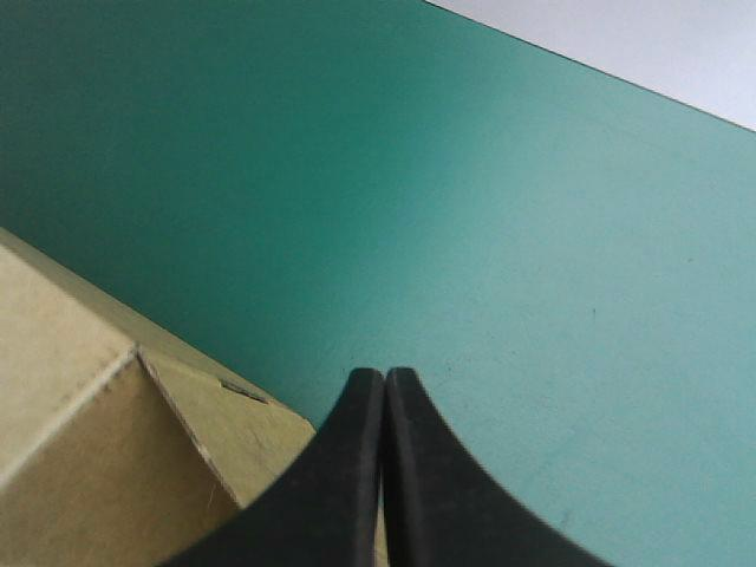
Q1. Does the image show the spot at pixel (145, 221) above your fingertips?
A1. yes

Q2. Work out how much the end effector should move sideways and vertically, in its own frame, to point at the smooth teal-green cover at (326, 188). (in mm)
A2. left by 46 millimetres / down by 49 millimetres

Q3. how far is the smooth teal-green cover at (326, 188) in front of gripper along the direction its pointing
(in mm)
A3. about 386 millimetres

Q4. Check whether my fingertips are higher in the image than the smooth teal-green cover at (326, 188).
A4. no

